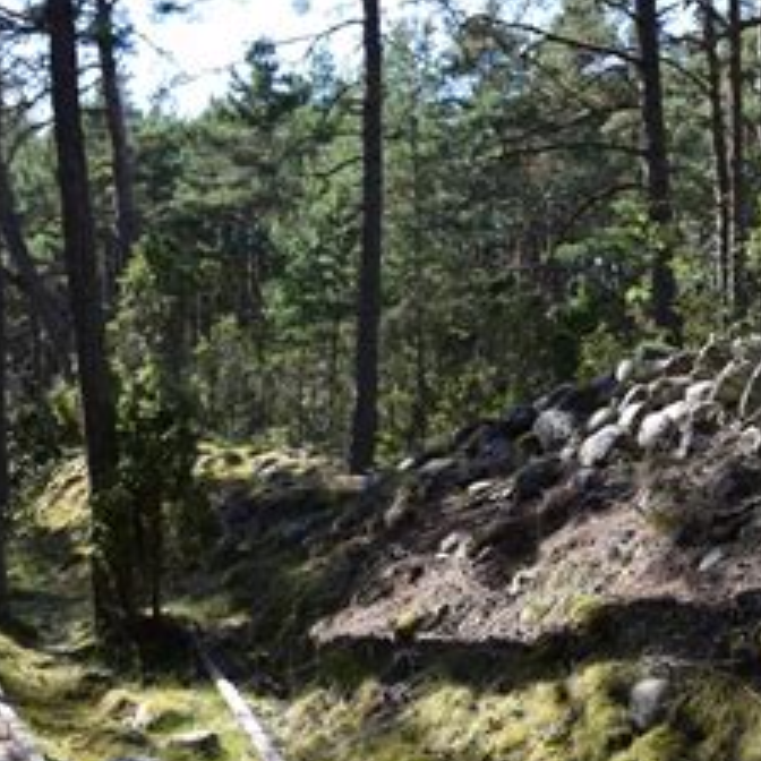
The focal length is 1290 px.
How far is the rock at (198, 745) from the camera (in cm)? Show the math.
Endpoints: (171, 736), (219, 752)
Real size ≈ 32.0 cm
Apparent size = √((219 - 171)² + (752 - 736)²) = 51 px
Distance = focal length · real size / apparent size = 1290 · 32.0 / 51 = 809.4 cm
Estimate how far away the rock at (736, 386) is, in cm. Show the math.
Endpoints: (744, 361), (723, 407)
Real size ≈ 30.3 cm
Apparent size = √((744 - 723)² + (407 - 361)²) = 51 px
Distance = focal length · real size / apparent size = 1290 · 30.3 / 51 = 766.4 cm
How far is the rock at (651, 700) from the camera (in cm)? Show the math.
Endpoints: (647, 676), (647, 728)
Real size ≈ 23.4 cm
Apparent size = 728 - 676 = 52 px
Distance = focal length · real size / apparent size = 1290 · 23.4 / 52 = 580.5 cm
